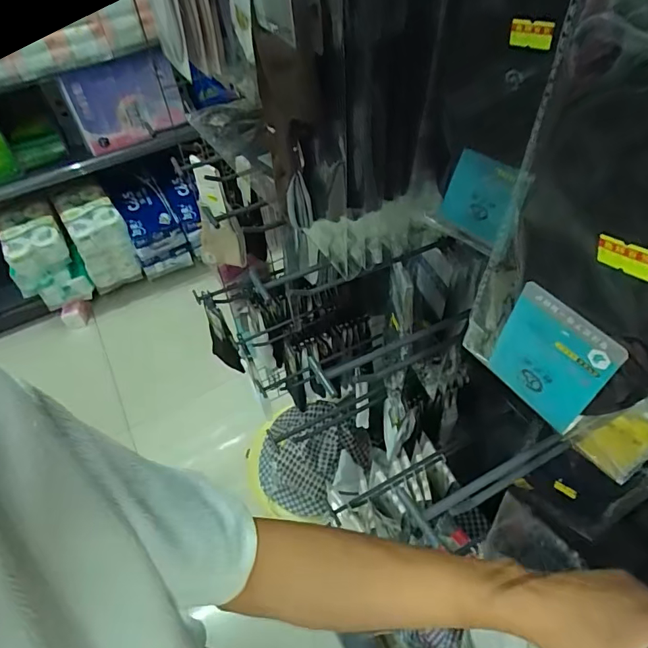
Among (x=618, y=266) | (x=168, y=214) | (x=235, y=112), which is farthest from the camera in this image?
(x=168, y=214)

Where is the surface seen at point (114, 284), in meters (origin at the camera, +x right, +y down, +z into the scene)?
(-0.920, -0.172, 2.032)

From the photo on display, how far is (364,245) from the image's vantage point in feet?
1.49

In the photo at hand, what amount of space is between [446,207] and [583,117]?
0.510 ft

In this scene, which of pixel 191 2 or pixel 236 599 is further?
pixel 191 2

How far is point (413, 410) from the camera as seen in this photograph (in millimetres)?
821

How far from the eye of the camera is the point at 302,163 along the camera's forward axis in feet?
1.17

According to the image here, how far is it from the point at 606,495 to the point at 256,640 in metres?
1.33

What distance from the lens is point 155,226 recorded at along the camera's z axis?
6.312ft

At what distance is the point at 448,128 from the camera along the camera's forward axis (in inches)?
11.85

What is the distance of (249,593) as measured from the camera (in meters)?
0.36

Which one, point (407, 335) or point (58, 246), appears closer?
point (407, 335)

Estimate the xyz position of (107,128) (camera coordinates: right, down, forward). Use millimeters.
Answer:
(-766, -692, 1631)

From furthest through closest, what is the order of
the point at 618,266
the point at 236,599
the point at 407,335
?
1. the point at 407,335
2. the point at 236,599
3. the point at 618,266

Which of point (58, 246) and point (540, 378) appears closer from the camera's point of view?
point (540, 378)

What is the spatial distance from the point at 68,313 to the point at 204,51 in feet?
6.11

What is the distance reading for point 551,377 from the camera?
0.776 ft

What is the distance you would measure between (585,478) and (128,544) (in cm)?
43.4

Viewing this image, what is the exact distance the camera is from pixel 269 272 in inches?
36.19

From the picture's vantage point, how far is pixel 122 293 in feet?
6.87

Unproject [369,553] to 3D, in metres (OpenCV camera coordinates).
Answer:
(0.036, 0.182, 0.365)

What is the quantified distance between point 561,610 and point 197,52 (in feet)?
2.04

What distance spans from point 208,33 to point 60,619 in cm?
52.1
